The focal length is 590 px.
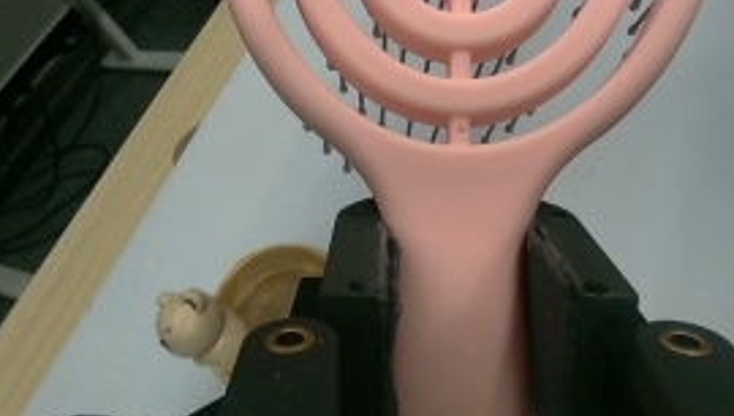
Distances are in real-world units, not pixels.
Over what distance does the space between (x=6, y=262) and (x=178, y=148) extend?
1.340m

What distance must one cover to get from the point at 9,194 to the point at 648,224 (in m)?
1.840

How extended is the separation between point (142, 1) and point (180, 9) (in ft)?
0.679

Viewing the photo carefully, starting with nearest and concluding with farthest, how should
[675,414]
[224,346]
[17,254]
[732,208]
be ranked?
[675,414]
[224,346]
[732,208]
[17,254]

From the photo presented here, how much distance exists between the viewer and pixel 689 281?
0.267m

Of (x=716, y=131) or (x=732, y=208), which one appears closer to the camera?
(x=732, y=208)

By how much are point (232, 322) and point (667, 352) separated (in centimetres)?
20.4

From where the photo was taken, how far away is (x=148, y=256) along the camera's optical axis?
401 millimetres

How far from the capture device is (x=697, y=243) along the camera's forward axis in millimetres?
275

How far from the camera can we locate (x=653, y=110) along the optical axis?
0.323 meters

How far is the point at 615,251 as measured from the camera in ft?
0.943

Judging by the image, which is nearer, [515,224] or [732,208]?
[515,224]

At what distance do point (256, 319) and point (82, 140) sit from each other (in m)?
1.678

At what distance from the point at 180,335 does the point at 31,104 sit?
6.619 feet

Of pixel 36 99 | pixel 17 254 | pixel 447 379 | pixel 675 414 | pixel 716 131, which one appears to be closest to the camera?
pixel 675 414

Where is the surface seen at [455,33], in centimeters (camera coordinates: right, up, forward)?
(1.3, 2.5, 8.4)

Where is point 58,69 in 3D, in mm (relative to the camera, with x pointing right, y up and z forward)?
(-1018, 460, 2006)

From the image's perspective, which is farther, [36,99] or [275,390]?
[36,99]

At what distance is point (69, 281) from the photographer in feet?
1.478

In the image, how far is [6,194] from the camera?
172.9cm

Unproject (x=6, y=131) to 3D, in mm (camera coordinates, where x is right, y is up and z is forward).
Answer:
(-1125, 239, 1904)

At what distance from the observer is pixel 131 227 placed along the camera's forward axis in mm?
459

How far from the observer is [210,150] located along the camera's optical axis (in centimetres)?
43.9
